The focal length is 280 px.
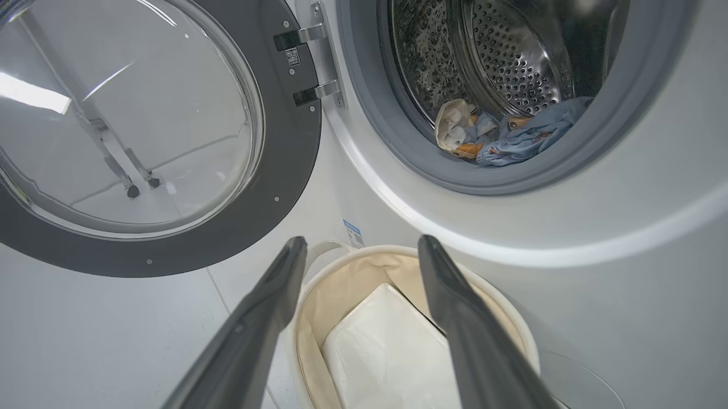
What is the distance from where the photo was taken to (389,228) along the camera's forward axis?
0.50 metres

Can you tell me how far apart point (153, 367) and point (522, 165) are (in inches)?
31.53

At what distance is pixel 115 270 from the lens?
15.50 inches

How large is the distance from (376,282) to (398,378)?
0.474ft

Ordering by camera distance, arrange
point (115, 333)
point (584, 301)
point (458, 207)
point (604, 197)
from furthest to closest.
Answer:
1. point (115, 333)
2. point (458, 207)
3. point (584, 301)
4. point (604, 197)

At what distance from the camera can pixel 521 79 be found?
56.5 centimetres

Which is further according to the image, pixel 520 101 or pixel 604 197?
pixel 520 101

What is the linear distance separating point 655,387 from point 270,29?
1.890 ft

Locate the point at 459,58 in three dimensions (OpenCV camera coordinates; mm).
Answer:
(196, -294, 560)

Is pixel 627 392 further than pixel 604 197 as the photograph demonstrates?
Yes

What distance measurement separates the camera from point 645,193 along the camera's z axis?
7.98 inches

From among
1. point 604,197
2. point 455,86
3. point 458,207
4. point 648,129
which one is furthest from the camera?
point 455,86

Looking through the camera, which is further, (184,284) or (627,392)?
(184,284)

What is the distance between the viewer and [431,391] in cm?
38.2

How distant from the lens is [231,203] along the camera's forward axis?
41.9cm

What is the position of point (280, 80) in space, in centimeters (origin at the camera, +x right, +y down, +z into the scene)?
(-11.3, -16.8, 38.1)

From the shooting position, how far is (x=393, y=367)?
407 millimetres

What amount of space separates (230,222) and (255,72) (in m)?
0.22

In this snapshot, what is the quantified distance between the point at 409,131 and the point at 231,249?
34.0 centimetres

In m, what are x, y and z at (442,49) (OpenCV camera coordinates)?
(0.156, -0.300, 0.538)

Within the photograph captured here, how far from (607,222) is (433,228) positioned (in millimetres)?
213

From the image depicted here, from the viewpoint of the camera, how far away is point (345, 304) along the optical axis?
453 millimetres

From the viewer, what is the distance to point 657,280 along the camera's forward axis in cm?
20.6
